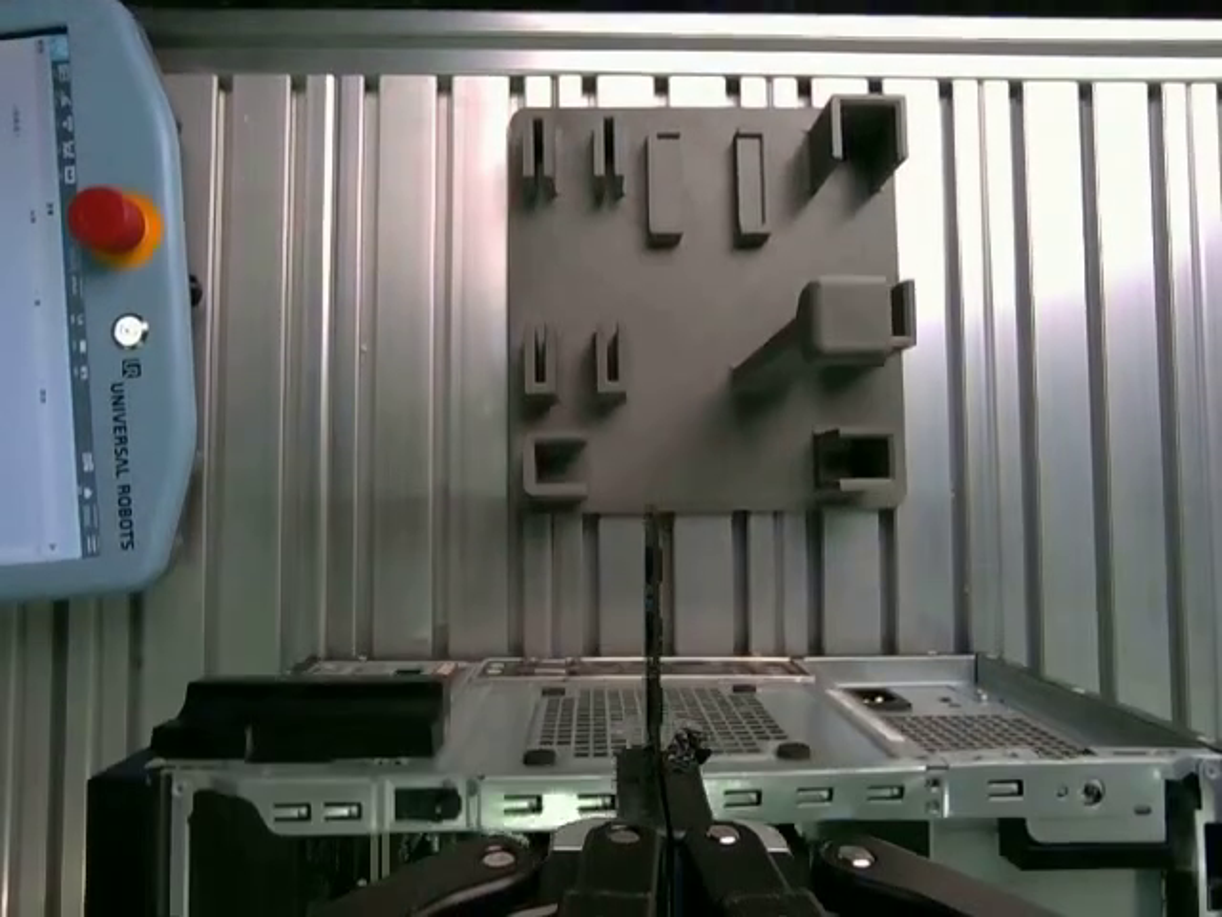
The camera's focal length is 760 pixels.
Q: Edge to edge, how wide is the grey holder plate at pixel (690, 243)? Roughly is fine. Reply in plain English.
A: The grey holder plate at pixel (690, 243) has a width of 20 cm.
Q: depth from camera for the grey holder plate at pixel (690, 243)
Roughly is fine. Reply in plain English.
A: From where the picture was taken, the grey holder plate at pixel (690, 243) is about 40 cm away.
